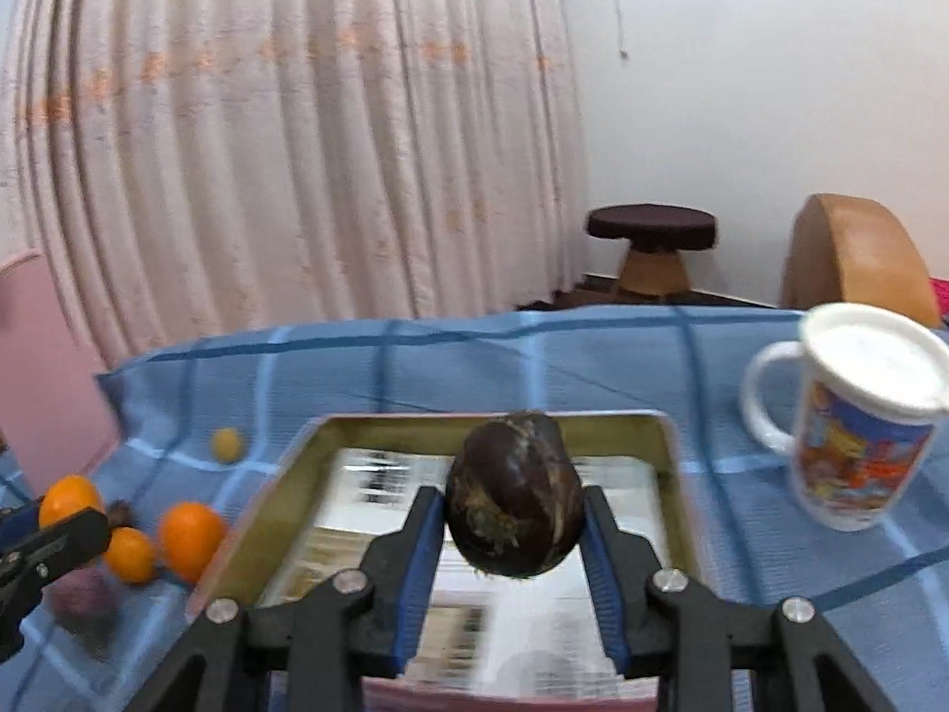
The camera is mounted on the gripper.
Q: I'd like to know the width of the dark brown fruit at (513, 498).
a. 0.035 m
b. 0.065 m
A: a.
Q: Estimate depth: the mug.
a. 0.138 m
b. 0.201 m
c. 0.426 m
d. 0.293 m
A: a.
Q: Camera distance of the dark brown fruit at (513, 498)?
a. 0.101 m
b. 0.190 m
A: a.
